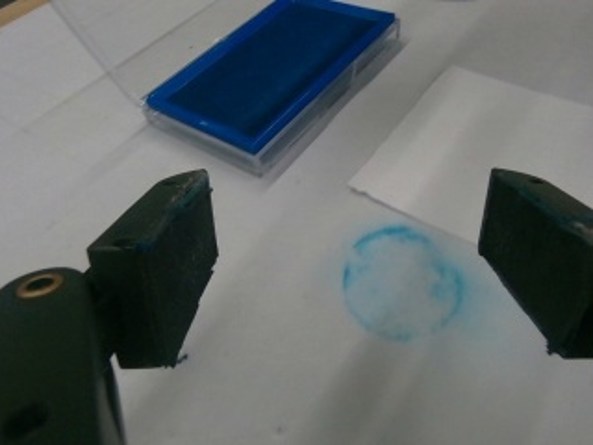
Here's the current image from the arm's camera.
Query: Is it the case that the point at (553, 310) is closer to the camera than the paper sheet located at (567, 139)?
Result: yes
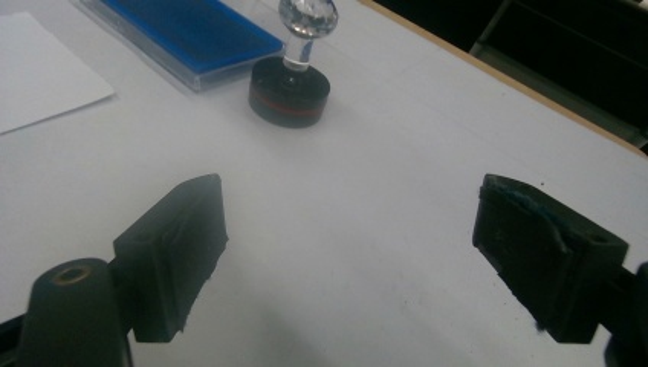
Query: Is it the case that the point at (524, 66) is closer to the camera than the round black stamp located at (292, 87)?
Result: no
